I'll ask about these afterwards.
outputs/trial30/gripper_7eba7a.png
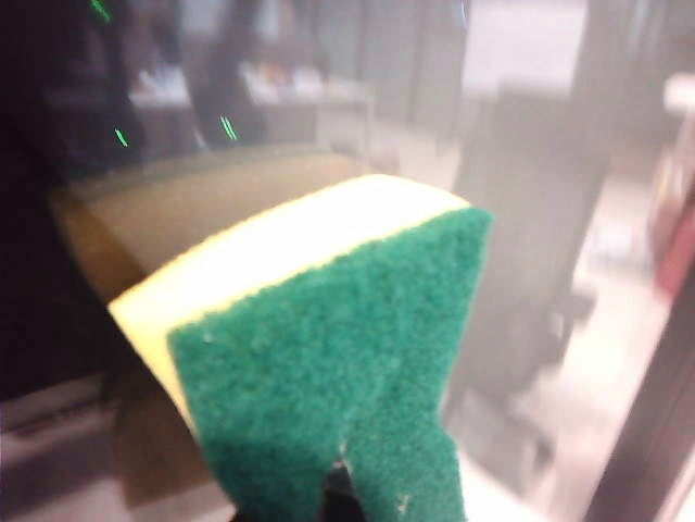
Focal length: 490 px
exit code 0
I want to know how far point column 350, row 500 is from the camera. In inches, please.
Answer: Somewhere near 3.2 inches.
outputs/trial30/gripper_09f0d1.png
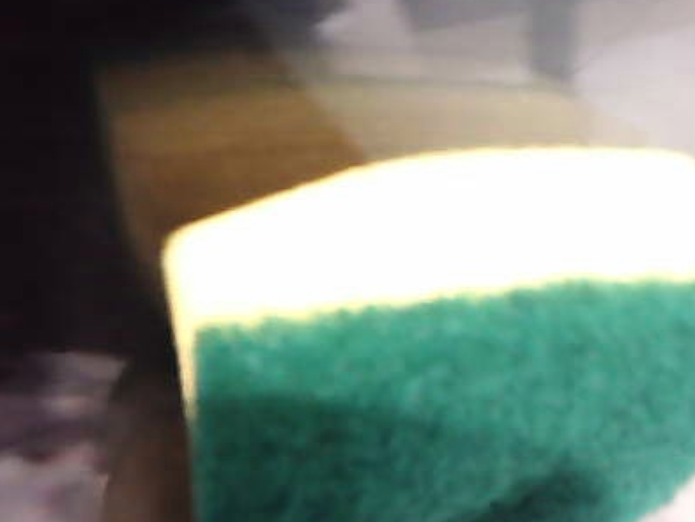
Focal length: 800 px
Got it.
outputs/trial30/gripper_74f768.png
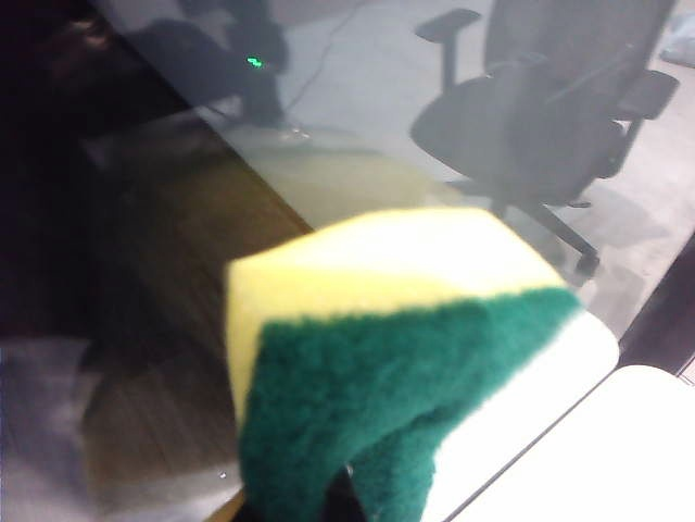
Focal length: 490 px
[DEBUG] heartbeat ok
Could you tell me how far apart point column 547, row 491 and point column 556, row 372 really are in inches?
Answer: 4.5 inches or so.
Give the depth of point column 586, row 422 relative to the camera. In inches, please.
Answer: I'd estimate 18.9 inches.
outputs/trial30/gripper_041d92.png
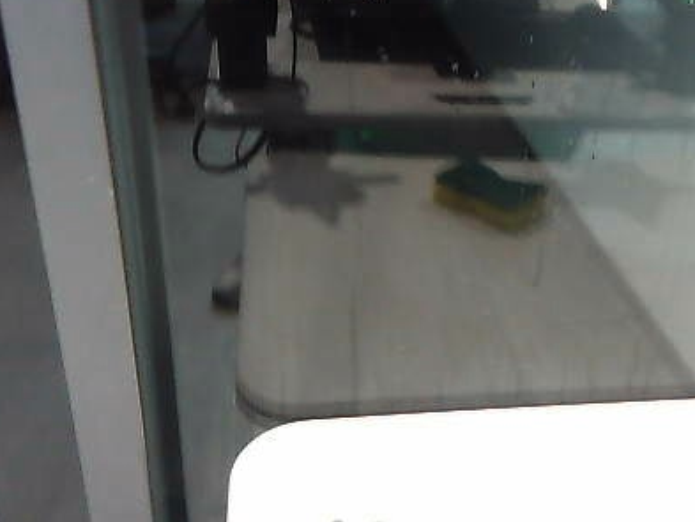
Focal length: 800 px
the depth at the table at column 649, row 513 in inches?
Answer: Its depth is about 18.6 inches.
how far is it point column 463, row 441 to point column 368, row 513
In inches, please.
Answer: That's roughly 3.4 inches.
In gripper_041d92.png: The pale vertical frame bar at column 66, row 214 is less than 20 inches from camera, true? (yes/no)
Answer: Yes
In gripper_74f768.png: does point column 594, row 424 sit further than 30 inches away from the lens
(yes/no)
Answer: No
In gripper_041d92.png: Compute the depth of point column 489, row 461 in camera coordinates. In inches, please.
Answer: Roughly 20.1 inches.
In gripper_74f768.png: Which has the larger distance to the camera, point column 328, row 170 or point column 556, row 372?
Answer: Point column 328, row 170, it's more distant.
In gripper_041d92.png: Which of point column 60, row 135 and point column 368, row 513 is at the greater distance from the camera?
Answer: It would be point column 368, row 513.
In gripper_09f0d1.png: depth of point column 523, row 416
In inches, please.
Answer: The depth is 3.6 inches.
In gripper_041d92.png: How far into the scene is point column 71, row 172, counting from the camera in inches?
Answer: 14.6 inches from the camera.
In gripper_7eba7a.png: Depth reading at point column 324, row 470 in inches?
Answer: It's roughly 3.5 inches from the lens.
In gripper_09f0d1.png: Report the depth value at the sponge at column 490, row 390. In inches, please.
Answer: That's 3.5 inches.
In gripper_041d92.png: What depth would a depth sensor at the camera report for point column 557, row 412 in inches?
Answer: Approximately 21.7 inches.
